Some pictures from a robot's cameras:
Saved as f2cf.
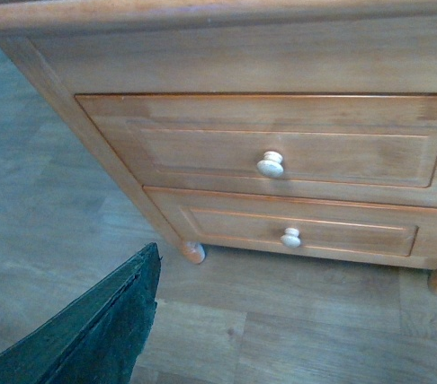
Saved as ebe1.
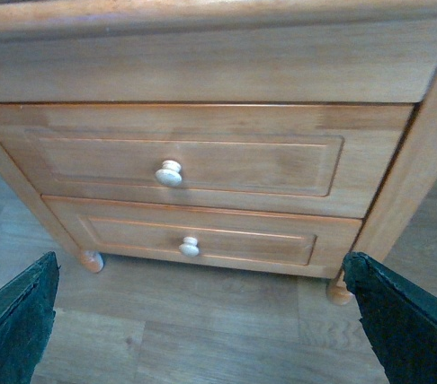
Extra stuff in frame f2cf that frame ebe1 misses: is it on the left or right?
left
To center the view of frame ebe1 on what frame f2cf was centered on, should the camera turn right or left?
left
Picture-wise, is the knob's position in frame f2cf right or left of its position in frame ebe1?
right
